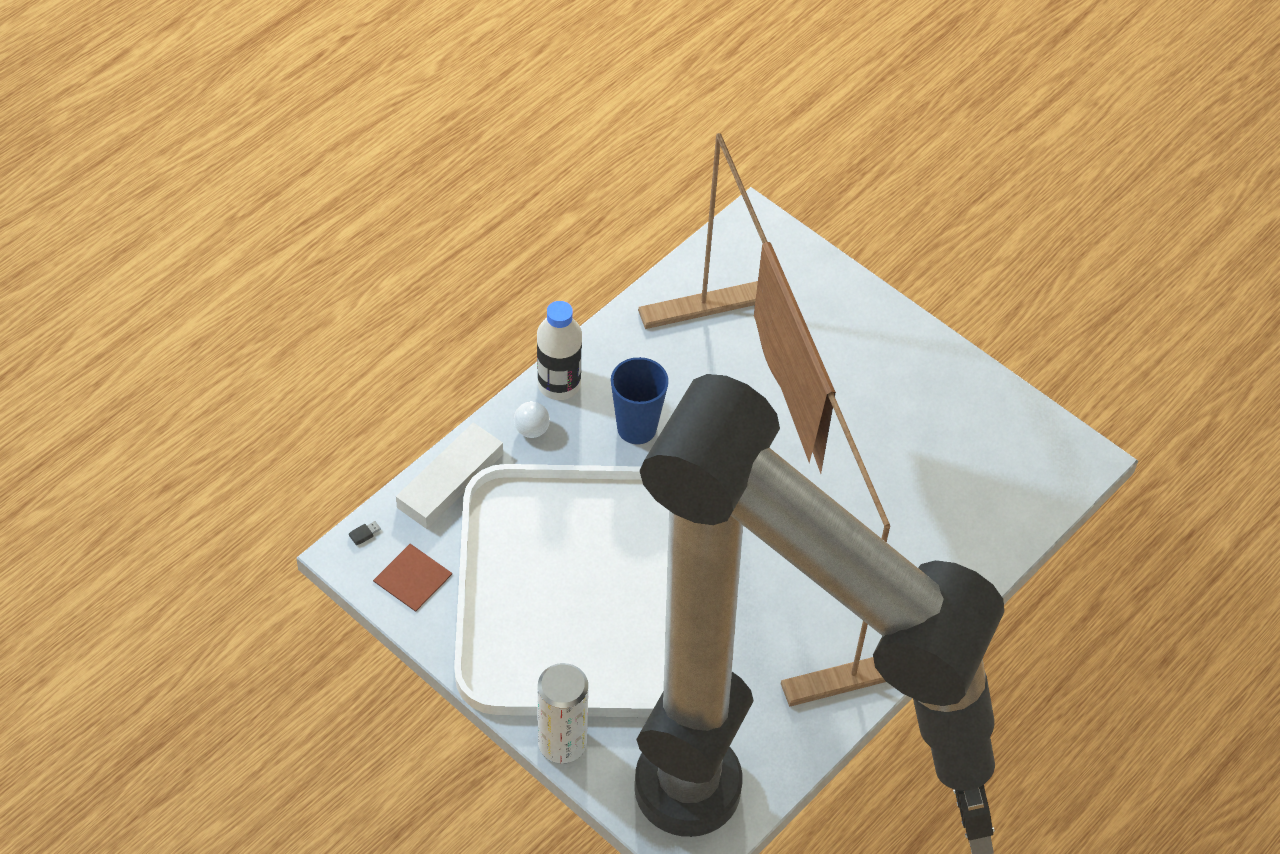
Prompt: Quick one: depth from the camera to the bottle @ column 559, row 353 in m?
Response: 2.65m

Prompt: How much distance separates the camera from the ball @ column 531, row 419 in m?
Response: 2.66m

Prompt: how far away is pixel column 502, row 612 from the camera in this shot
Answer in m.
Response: 2.55m

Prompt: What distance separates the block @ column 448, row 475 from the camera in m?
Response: 2.63m

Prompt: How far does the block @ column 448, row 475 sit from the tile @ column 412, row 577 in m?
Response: 0.13m

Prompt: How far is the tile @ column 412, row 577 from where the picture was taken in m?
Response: 2.57m

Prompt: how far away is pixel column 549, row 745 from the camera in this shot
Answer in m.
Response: 2.41m

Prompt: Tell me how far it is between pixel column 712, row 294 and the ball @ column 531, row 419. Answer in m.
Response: 0.31m

